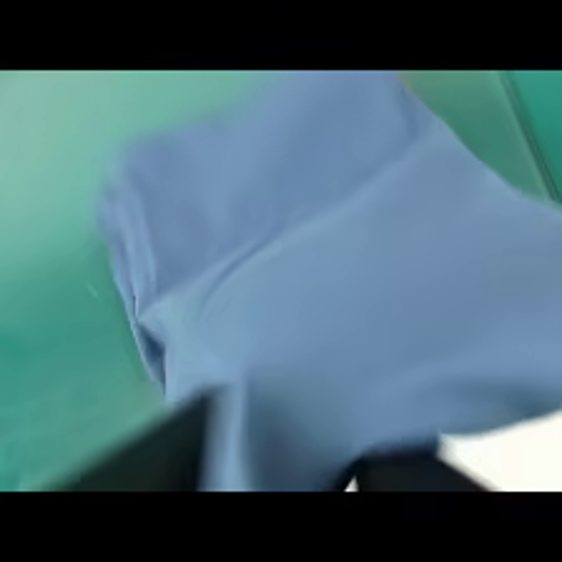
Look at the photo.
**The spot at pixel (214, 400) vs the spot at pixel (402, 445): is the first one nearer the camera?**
no

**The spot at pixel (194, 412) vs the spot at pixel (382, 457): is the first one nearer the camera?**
no

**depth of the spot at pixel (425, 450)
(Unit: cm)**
12.2 centimeters

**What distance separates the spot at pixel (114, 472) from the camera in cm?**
11.0 centimeters

